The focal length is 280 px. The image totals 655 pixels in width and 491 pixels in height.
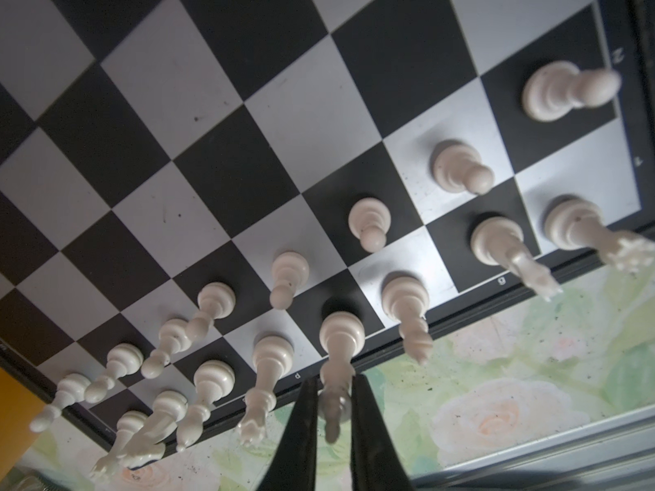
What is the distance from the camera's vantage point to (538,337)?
5.96 inches

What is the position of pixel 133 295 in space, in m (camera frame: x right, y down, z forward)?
(-0.091, 0.022, 0.134)

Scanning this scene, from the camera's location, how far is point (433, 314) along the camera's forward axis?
12.5 cm

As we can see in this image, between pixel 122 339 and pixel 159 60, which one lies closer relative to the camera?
pixel 159 60

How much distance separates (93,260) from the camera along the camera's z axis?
128 mm

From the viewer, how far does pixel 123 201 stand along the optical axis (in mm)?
116

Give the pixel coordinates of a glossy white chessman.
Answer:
[342, 340]

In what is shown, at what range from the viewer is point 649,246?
0.256 feet

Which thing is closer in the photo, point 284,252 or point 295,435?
point 295,435

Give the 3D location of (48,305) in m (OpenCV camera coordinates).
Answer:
(-0.137, 0.028, 0.141)

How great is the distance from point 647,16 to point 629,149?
37 mm

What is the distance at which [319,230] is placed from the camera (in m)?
0.113

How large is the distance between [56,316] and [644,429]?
34.7cm

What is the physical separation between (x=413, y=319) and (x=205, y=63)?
0.366 ft

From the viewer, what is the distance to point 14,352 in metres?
0.156

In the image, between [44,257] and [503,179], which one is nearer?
[503,179]

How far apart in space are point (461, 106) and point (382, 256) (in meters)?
0.059

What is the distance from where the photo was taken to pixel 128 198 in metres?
0.115
